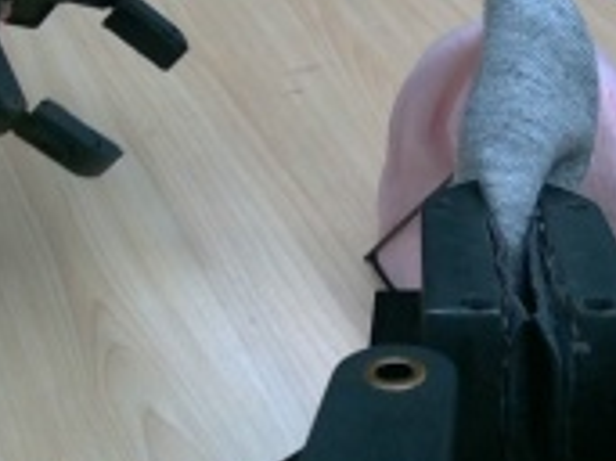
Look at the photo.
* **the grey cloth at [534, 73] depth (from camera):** 12 cm.
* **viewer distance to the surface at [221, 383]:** 40 cm.
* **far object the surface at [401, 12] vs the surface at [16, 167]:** The surface at [401, 12].
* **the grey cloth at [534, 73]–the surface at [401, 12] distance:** 51 cm.
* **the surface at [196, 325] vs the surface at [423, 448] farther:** The surface at [196, 325].
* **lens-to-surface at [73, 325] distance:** 42 cm.
